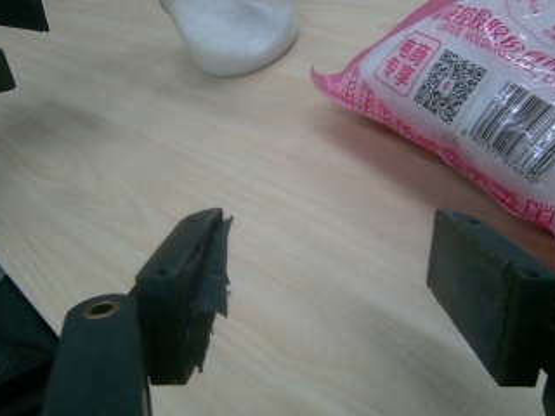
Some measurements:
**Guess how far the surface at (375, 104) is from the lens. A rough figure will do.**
about 170mm

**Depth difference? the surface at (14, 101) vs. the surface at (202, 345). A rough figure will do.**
about 258mm

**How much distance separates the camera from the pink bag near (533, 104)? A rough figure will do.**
about 112mm

